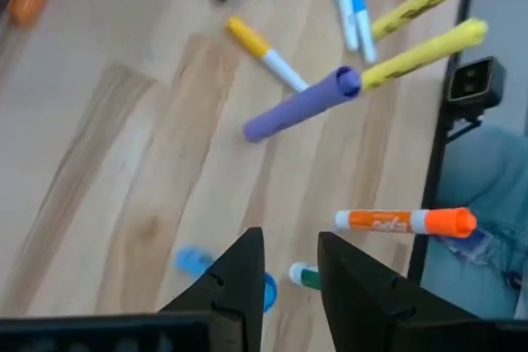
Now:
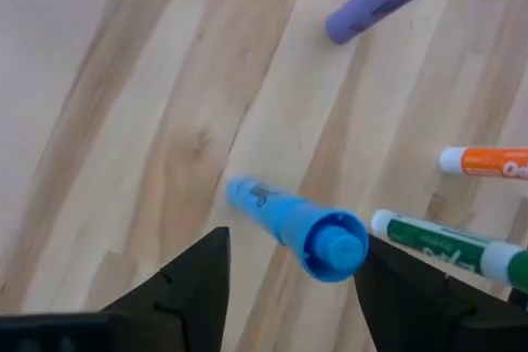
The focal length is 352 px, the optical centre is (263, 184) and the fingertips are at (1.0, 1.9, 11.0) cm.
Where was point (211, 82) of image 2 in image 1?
[160, 176]
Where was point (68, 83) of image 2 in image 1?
[47, 183]
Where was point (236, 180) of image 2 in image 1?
[183, 251]
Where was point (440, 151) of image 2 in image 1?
[335, 213]
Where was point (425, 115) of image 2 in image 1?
[321, 189]
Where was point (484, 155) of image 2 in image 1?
[360, 216]
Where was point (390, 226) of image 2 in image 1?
[302, 275]
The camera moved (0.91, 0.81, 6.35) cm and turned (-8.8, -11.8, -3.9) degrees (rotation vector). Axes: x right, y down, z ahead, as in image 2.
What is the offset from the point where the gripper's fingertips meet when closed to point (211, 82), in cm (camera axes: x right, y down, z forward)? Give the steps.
In image 1: (160, 176)
Lens distortion: small
With the camera's turn undone = (160, 176) rotated by (8.8, 11.8, 3.9) degrees = (237, 118)
Shift in y = 118 - 82 = 36 px
Pixels from centre = 118 - 184 = -66 px
Depth = (focal length · move down - pixels from centre · move ahead) / shift = (352 · 0.81 - (-66) · 6.35) / 36 = (285.12 - (-419.1)) / 36 = 704.22 / 36 = 19.6 cm
Right of the camera = (x - centre x) · depth / focal length = (211 - 263) · 19.6 / 352 = -2.9 cm
Down from the camera = (y - centre y) · depth / focal length = (82 - 184) · 19.6 / 352 = -5.7 cm
From the fingertips = (right, down, depth) - fingertips = (-2.9, -5.7, 19.6) - (1.0, 1.9, 11.0) = (-3.9, -7.6, 8.6) cm
Between the fingers? no
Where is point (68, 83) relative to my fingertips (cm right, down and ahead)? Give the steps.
In image 1: (47, 183)
Lens distortion: small
With the camera's turn undone = (47, 183) rotated by (8.8, 11.8, 3.9) degrees = (137, 120)
Shift in x = 137 - 68 = 69 px
Pixels from centre = 137 - 263 = -126 px
Depth = (focal length · move right - pixels from centre · move ahead) / shift = (352 · 0.91 - (-126) · 6.35) / 69 = (320.32 - (-800.1)) / 69 = 1120.42 / 69 = 16.2 cm
Right of the camera = (x - centre x) · depth / focal length = (68 - 263) · 16.2 / 352 = -9.0 cm
Down from the camera = (y - centre y) · depth / focal length = (83 - 184) · 16.2 / 352 = -4.6 cm
From the fingertips = (right, down, depth) - fingertips = (-9.0, -4.6, 16.2) - (1.0, 1.9, 11.0) = (-10.0, -6.5, 5.2) cm
Between the fingers? no
